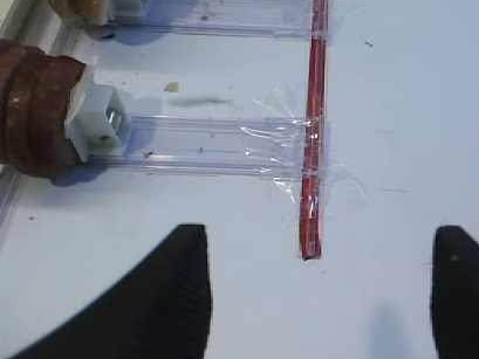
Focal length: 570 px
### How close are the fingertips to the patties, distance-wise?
approx. 21.7 cm

